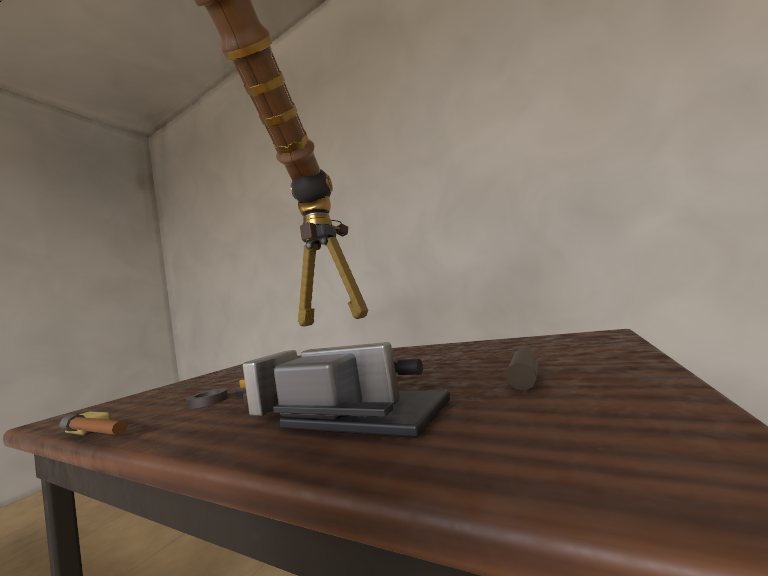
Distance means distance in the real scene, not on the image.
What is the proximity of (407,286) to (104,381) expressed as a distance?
9.476 ft

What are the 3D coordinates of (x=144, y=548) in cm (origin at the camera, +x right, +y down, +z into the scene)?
(-115.8, 126.0, 151.6)

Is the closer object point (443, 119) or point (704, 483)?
point (704, 483)

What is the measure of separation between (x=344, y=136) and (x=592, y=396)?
2222 mm

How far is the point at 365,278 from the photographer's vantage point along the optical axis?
217.3 cm

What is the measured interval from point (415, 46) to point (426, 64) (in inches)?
5.92

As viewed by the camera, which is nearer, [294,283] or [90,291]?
[294,283]

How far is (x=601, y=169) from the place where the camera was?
4.960 feet

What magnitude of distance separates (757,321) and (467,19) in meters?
2.034

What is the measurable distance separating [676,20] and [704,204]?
0.814m

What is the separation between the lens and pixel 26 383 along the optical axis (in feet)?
7.880

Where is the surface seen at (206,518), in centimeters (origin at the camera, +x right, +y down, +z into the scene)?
(-27.5, 35.7, 48.5)

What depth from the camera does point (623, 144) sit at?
1.468m

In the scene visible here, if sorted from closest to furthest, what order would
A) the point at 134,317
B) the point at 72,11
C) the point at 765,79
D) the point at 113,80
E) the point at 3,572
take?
the point at 765,79, the point at 3,572, the point at 72,11, the point at 113,80, the point at 134,317

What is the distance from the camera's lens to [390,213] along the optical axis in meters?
2.063

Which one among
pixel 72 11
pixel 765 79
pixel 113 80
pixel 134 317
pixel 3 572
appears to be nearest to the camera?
pixel 765 79

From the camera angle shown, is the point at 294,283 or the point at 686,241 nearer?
the point at 686,241

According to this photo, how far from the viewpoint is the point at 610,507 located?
0.243m

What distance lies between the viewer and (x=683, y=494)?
0.244 meters

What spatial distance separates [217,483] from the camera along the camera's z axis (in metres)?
0.411

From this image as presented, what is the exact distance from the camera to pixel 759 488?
23.8cm

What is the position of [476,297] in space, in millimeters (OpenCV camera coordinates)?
(536, 55, 1815)

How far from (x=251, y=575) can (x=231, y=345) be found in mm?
1963
